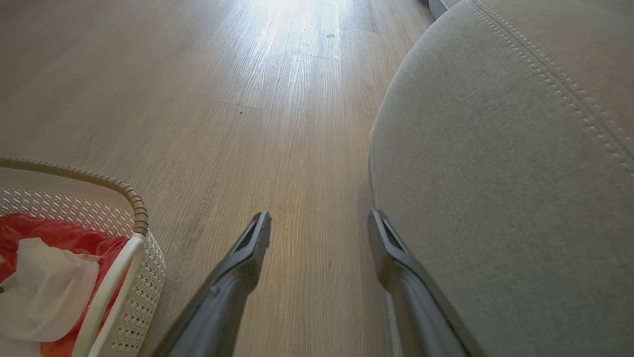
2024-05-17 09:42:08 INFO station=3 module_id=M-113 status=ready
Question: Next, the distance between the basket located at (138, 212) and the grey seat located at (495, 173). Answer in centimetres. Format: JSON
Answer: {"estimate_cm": 31.1}

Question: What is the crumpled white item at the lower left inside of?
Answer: A woven basket with a red liner

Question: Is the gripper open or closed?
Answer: The gripper is open.

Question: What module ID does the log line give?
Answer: The module ID in the log line is M-113.

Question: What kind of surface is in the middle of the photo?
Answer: A wood-look floor

